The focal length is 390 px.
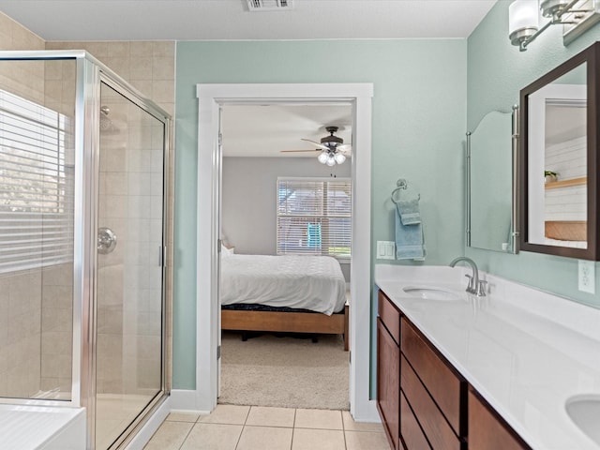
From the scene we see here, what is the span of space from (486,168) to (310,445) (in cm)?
189

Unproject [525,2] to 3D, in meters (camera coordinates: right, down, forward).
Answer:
(0.94, -0.93, 1.65)

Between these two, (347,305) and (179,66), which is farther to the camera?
(347,305)

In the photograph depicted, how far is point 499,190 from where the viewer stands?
2.07 meters

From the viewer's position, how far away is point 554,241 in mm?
1570

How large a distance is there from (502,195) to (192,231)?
1886mm

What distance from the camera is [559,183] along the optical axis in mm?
1547

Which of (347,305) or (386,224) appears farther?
(347,305)

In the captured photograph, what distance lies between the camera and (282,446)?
2283 millimetres

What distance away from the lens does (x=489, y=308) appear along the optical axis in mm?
1832

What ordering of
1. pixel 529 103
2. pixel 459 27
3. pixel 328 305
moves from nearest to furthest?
1. pixel 529 103
2. pixel 459 27
3. pixel 328 305

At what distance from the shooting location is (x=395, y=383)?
2.02 m

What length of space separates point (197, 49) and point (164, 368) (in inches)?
84.9

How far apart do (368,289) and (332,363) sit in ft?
4.33

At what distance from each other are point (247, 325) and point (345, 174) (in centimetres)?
396

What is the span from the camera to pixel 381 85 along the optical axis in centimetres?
260

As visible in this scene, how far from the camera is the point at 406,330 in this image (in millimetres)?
1804

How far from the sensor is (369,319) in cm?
260

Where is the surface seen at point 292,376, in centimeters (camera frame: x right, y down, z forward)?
(-7, 126, 329)

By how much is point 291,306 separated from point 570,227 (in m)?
2.92

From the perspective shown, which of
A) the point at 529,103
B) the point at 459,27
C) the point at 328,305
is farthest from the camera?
the point at 328,305

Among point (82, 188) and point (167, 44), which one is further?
point (167, 44)

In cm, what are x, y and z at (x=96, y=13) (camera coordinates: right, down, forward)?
(-120, -124, 232)
